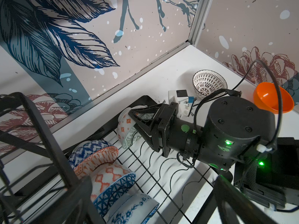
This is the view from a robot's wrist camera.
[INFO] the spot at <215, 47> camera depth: 603 millimeters
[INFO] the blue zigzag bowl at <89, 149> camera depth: 245 millimeters
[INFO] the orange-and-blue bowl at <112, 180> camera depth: 219 millimeters
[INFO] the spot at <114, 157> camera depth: 296 millimeters
